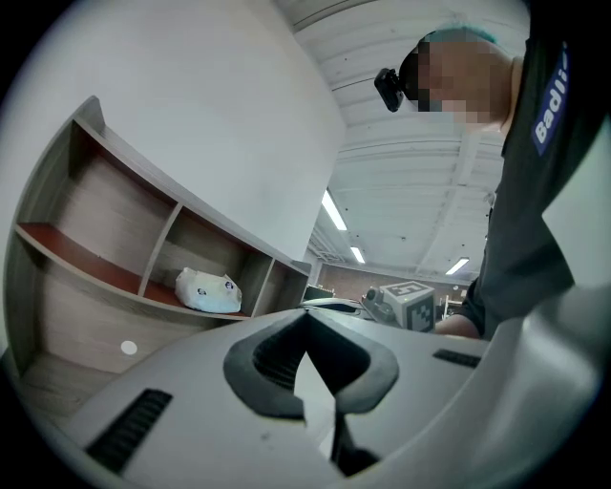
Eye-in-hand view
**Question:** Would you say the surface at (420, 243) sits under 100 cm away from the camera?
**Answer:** no

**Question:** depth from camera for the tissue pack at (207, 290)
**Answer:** 27.9 cm

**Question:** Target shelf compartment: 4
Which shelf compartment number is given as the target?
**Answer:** The target shelf compartment is number 4.

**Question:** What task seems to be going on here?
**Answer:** A person wearing a head-mounted device seems to be working with a gripper next to a shelf, but the exact task isn't clear.

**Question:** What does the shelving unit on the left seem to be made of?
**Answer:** Wood or wood-look board

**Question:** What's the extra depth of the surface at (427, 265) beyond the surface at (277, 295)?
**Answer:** 255.6 cm

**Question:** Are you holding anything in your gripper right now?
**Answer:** No, I don't see any object held between my gripper's jaws.

